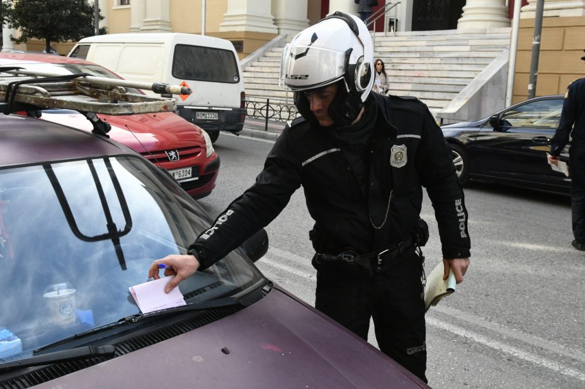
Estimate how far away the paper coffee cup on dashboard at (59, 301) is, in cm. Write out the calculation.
Edge pixels: (59, 283), (59, 326)
Physical span ≈ 13.5 cm
Apparent span = 326 − 283 = 43 px
Focal length ≈ 660 px
Depth = focal length × physical span / apparent span = 660 × 13.5 / 43 = 207.2 cm
